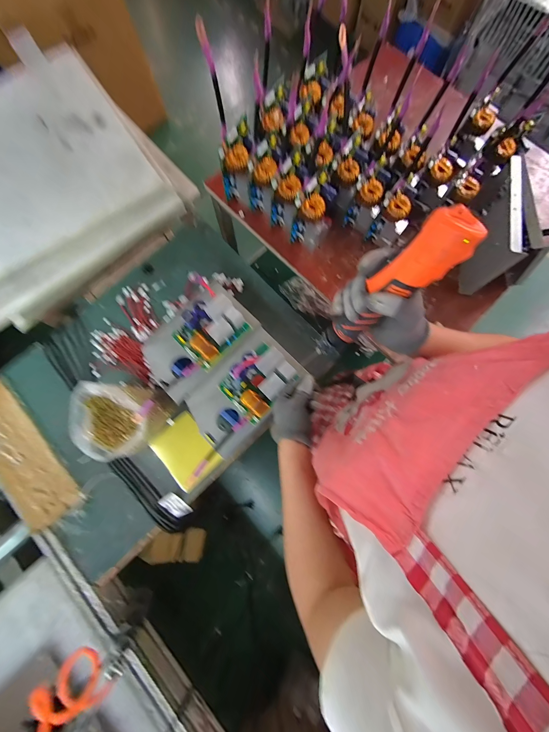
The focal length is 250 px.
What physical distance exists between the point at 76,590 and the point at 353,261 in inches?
40.87

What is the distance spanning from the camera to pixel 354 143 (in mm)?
586

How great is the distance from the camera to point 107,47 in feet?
4.426

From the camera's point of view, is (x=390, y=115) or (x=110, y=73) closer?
(x=390, y=115)

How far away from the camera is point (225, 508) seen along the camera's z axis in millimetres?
1254

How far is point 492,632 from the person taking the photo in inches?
5.08

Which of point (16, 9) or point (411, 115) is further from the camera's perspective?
point (16, 9)

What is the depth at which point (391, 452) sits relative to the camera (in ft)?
0.748

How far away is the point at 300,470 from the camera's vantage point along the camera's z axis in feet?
1.310

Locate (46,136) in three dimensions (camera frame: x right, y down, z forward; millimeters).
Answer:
(-633, -639, 702)

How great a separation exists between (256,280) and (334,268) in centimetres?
22.1

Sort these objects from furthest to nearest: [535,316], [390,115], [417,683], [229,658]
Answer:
1. [535,316]
2. [229,658]
3. [390,115]
4. [417,683]

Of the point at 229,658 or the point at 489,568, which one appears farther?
the point at 229,658

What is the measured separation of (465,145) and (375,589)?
3.259 feet

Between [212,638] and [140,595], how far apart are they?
78.9 centimetres

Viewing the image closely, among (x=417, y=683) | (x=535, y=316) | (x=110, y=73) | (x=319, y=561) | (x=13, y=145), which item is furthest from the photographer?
(x=535, y=316)

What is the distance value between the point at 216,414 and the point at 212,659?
1.236m

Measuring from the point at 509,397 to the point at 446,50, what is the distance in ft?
7.554

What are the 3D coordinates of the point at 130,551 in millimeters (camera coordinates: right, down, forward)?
(-342, 442, 603)

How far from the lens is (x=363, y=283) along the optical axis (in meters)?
0.293

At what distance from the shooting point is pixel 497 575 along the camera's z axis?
14.3cm

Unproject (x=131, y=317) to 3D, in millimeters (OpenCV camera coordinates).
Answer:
(-399, -135, 707)

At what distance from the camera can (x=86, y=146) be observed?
699 mm
